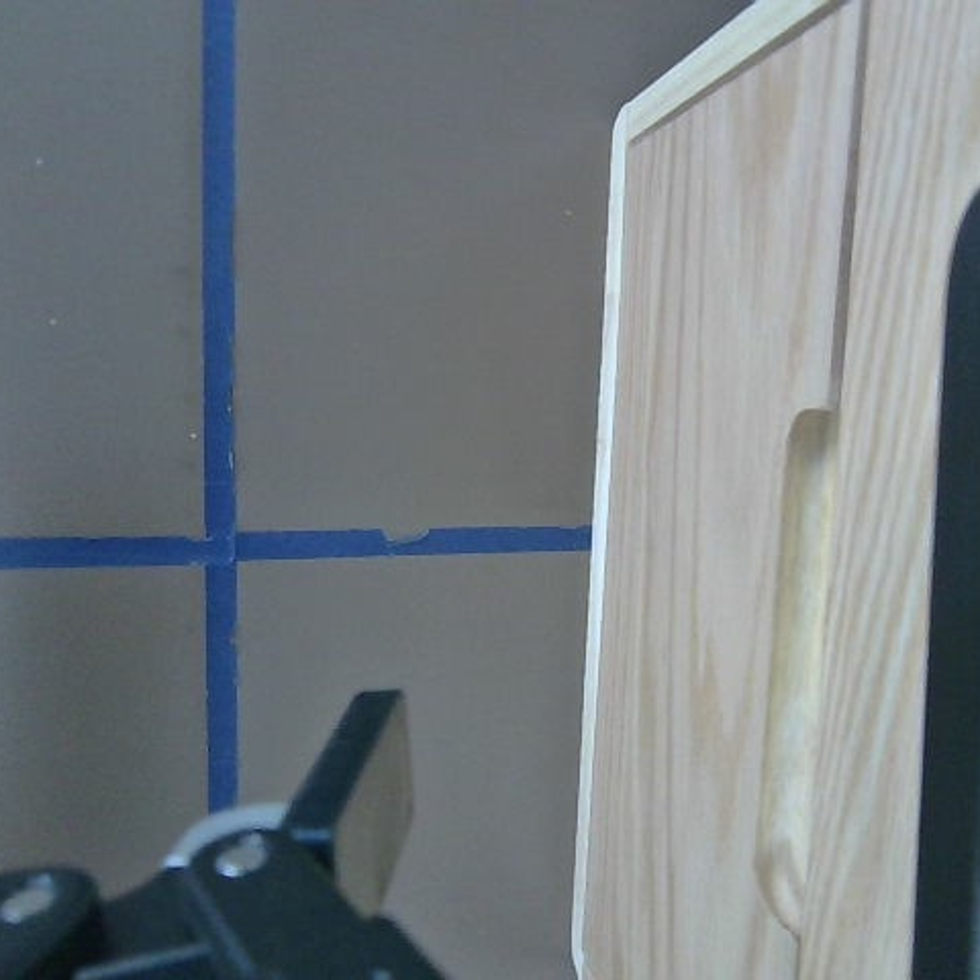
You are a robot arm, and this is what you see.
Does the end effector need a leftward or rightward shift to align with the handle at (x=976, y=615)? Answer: Right
